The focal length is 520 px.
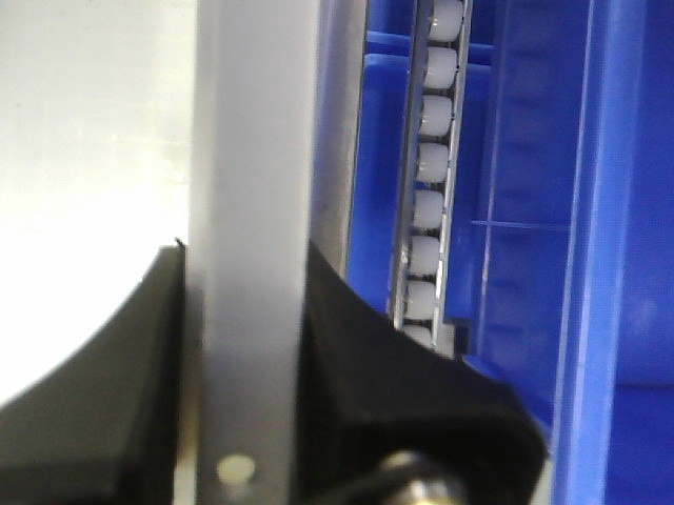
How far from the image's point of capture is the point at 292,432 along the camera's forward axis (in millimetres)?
88

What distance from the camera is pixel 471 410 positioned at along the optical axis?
0.060 metres

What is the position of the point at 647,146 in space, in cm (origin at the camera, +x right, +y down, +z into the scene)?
(23.0, -6.4, 39.0)

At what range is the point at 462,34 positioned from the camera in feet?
1.185

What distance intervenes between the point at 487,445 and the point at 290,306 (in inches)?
1.64

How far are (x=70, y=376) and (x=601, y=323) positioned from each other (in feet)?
0.599

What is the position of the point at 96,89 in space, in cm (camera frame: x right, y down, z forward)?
(-13.0, -7.8, 28.6)

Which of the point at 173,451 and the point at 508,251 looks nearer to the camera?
the point at 173,451

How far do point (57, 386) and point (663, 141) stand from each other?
0.434 metres

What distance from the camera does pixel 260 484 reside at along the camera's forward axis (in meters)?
0.089

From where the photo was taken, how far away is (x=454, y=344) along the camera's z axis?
0.382 metres

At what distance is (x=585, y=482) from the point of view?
0.628ft

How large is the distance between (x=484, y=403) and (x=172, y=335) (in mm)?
50

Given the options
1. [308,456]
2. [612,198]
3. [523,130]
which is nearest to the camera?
[308,456]

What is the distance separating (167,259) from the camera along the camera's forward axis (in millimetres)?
110

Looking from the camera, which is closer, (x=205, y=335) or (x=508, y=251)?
(x=205, y=335)

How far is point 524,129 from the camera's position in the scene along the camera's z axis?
34.5 centimetres

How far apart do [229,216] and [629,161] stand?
166 mm

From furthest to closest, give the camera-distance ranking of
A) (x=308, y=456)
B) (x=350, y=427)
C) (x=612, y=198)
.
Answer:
(x=612, y=198), (x=308, y=456), (x=350, y=427)

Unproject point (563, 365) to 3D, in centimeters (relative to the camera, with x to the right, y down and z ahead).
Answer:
(8.7, 5.0, 20.0)

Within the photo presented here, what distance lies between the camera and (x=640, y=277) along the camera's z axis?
15.23 inches

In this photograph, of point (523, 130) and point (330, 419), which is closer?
point (330, 419)

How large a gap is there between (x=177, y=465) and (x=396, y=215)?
29.9cm
